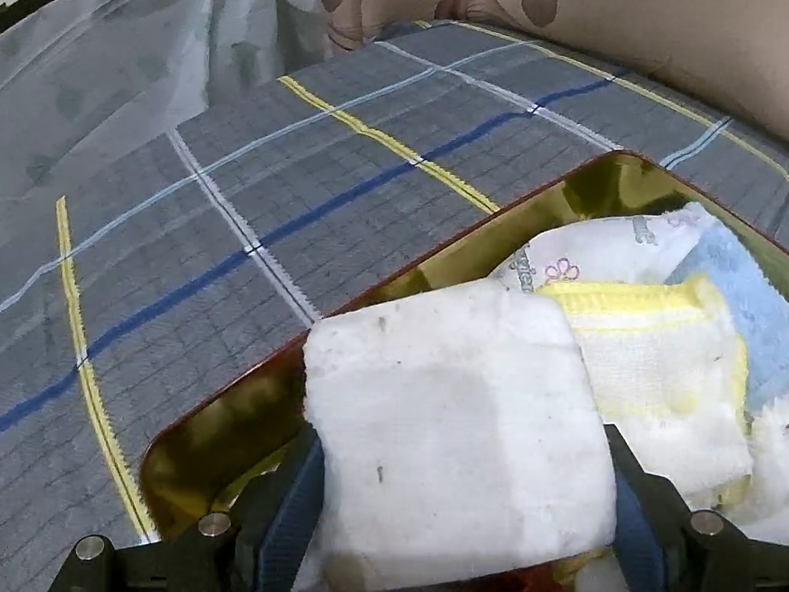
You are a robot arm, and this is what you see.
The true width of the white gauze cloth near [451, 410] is 6.3cm.
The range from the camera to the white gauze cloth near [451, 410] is 10.2cm.
